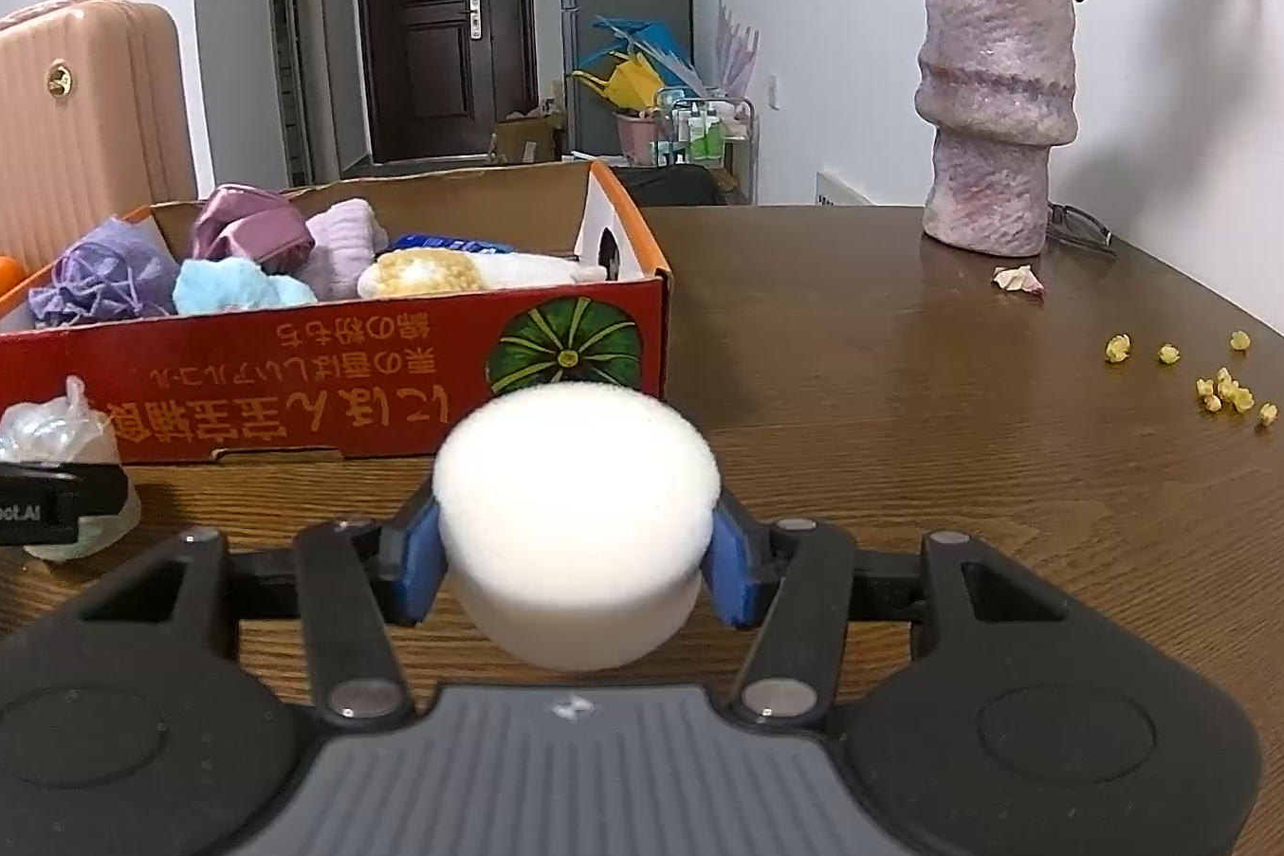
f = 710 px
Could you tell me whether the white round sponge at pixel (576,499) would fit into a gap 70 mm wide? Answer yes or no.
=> yes
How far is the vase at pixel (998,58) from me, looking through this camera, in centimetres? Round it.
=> around 41 cm
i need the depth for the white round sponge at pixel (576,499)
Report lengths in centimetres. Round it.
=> around 12 cm
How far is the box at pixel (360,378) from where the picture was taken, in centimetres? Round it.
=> around 26 cm
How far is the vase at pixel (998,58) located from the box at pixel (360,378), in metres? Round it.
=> around 0.46 m
